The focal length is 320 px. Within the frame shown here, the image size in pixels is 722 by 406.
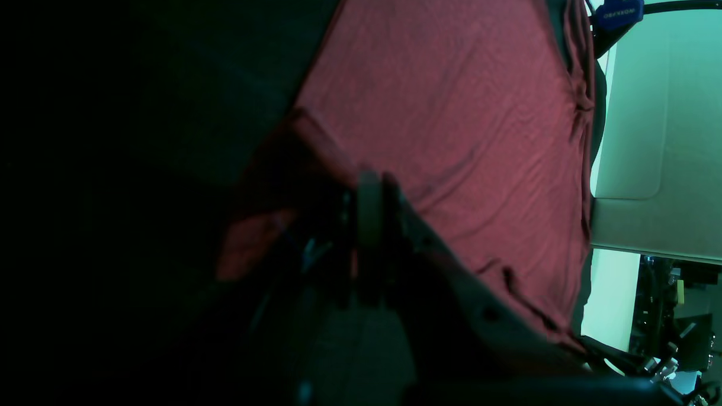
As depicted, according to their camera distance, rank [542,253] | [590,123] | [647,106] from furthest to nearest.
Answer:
[647,106] > [590,123] > [542,253]

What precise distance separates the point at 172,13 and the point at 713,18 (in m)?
1.112

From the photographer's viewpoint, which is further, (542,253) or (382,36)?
(542,253)

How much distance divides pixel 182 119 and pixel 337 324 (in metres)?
0.139

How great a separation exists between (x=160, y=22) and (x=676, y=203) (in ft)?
2.894

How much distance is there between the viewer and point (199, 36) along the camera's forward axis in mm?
140

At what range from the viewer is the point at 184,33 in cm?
13.6

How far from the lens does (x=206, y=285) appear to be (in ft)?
0.475

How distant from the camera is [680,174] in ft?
2.133

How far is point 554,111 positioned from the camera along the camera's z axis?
0.477m

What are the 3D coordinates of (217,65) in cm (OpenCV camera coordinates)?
(-6.4, -6.1, 14.5)

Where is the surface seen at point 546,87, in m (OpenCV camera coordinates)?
(0.258, -0.160, 0.447)

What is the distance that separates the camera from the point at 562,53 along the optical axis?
19.19 inches

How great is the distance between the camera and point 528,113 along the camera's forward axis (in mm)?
407

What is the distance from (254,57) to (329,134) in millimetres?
55

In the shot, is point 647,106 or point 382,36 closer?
point 382,36

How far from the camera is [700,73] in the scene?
69.3 cm

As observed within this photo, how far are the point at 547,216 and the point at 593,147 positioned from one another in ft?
0.841

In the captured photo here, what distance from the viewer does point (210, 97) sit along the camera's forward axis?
0.144 m

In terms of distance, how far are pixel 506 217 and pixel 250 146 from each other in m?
0.311

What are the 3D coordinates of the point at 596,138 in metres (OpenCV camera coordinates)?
(0.469, -0.129, 0.635)

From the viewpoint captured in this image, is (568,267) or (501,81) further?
(568,267)

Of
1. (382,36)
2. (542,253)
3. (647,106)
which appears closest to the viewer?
(382,36)
